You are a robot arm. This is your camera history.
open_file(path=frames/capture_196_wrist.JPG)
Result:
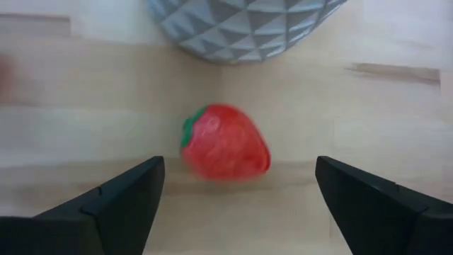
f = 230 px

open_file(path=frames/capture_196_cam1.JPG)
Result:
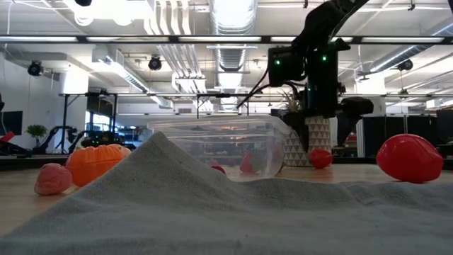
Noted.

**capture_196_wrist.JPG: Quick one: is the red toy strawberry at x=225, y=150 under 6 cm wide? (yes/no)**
Yes.

